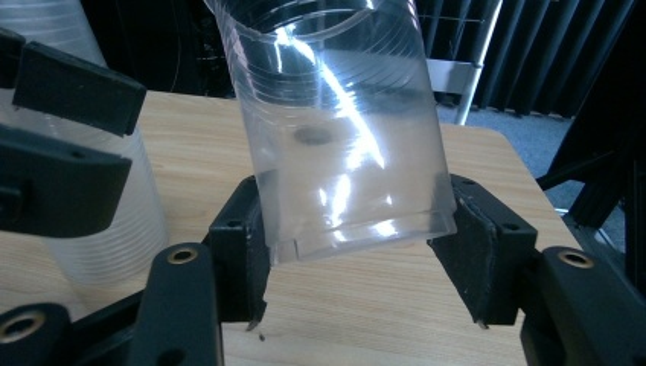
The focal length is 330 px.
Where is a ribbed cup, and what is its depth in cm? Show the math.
Position in the image: (343, 138)
Endpoints: (247, 134), (432, 96)
Size in pixels = sqrt((432 - 247)**2 + (134 - 96)**2) = 189 px
Real size ~ 4.8 cm
Depth = focal length * real size / size in pixels = 330 * 4.8 / 189 = 8.4 cm
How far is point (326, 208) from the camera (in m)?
0.07
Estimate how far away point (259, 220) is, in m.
0.08
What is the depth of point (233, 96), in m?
1.99
